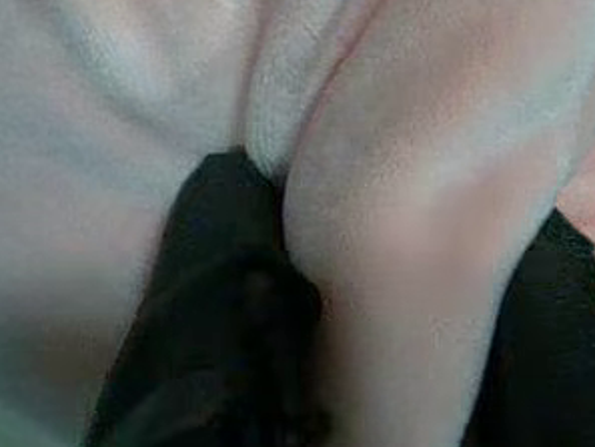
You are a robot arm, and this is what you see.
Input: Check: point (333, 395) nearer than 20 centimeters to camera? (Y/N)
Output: Y.
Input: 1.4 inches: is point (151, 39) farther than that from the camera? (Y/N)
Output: Y.
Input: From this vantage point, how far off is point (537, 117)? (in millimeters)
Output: Close to 66 millimeters.
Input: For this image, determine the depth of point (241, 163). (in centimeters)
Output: About 8.2 centimeters from the camera.
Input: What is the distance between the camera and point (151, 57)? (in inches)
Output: 3.2 inches.
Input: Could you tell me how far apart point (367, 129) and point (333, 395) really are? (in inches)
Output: It comes to 0.9 inches.
